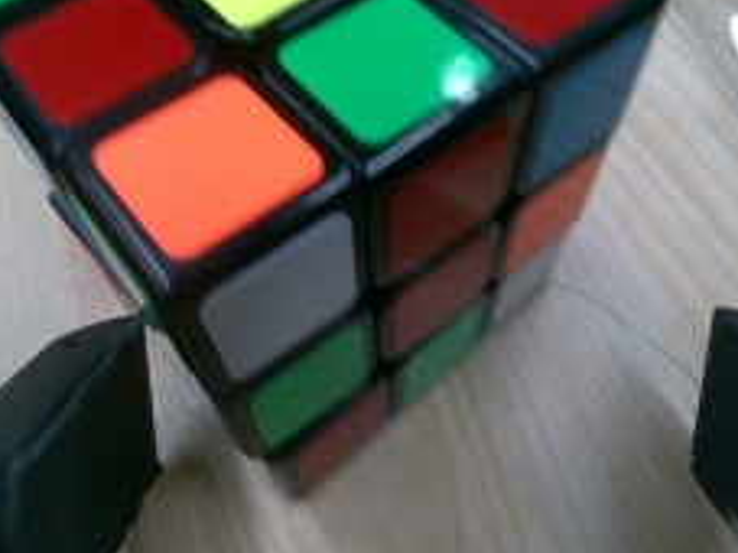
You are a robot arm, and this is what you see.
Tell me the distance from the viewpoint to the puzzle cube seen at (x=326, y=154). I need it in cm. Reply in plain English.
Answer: The estimated depth of the puzzle cube seen at (x=326, y=154) from the camera is 5.7 centimetres.
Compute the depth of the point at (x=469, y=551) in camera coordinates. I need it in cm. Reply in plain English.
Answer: The point at (x=469, y=551) appears at a camera distance of 9.5 centimetres.
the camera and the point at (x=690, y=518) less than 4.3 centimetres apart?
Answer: no
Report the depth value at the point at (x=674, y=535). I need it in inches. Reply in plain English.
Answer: The camera sees the point at (x=674, y=535) at a depth of 3.8 inches.
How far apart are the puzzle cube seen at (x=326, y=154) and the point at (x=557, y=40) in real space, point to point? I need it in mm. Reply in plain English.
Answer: The direct distance between the puzzle cube seen at (x=326, y=154) and the point at (x=557, y=40) works out to 24 millimetres.
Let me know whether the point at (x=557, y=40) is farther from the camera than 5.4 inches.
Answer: no
